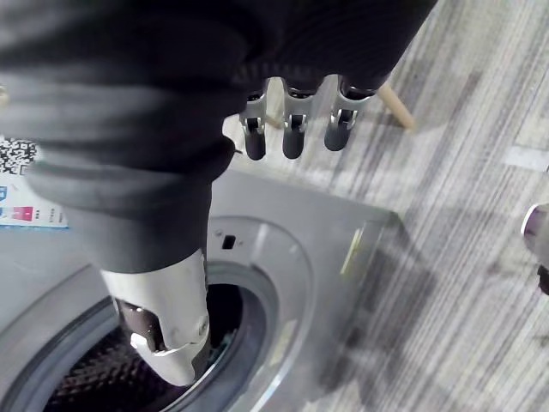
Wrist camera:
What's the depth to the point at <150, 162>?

4.8 cm, roughly.

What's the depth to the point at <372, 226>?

52.5 cm, roughly.

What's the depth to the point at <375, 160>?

60.5 cm, roughly.

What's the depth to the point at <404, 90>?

57.1 cm, roughly.

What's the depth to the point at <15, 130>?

4.5 cm, roughly.

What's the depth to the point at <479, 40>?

48.1 cm, roughly.

